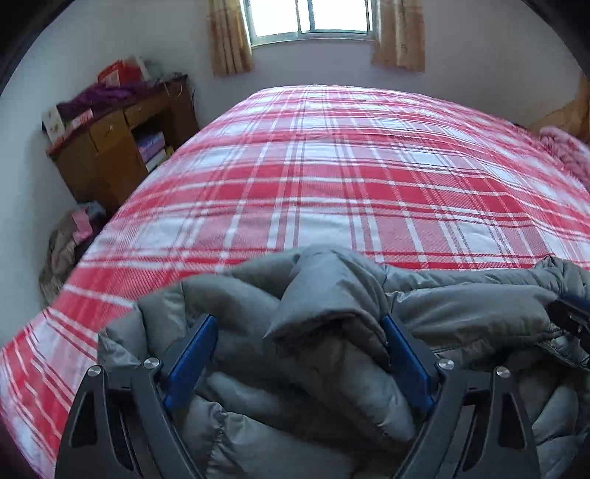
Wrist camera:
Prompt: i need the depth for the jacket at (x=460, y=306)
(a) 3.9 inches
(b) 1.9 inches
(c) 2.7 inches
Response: a

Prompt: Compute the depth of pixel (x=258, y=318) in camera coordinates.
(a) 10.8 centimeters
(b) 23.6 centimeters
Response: a

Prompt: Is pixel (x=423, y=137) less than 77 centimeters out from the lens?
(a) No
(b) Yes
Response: b

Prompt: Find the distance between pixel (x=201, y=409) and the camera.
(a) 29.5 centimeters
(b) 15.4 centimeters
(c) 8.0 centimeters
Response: c

